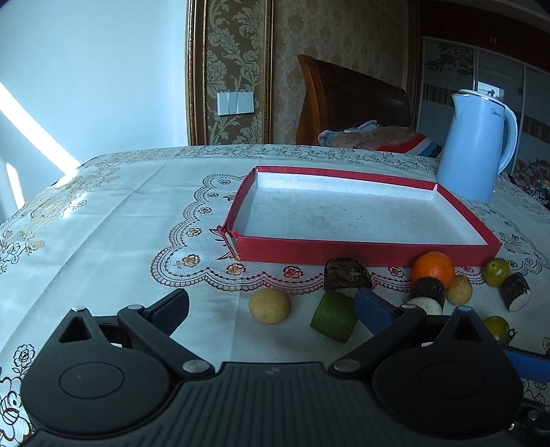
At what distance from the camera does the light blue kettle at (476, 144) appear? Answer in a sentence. In camera coordinates, the light blue kettle at (476, 144) has a depth of 383 millimetres.
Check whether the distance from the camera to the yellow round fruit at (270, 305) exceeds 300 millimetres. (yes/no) No.
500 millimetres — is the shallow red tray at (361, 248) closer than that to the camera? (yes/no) Yes.
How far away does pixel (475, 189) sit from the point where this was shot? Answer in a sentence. The photo places pixel (475, 189) at a depth of 412 millimetres.
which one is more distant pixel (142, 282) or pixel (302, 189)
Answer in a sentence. Between pixel (142, 282) and pixel (302, 189), the greater distance from the camera belongs to pixel (302, 189).
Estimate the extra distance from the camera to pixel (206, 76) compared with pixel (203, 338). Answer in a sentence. The depth gap between pixel (203, 338) and the farther pixel (206, 76) is 609 millimetres.
